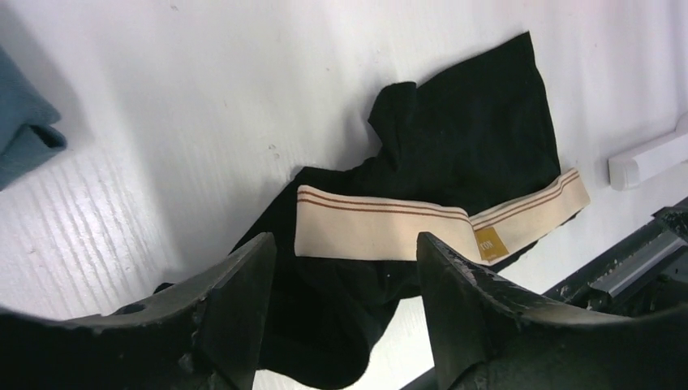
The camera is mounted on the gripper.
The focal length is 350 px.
### Which side edge, right or left, could the gold label at (491,245) reach with the shorter sideways trip?
Right.

### Suppose the image is mirrored across its horizontal midline. Is the gold label at (491,245) then left or right of centre?
Right.

### If the photo were flipped vertically, which side would the blue-grey cloth at (32,141) be on, left or right?
Left.

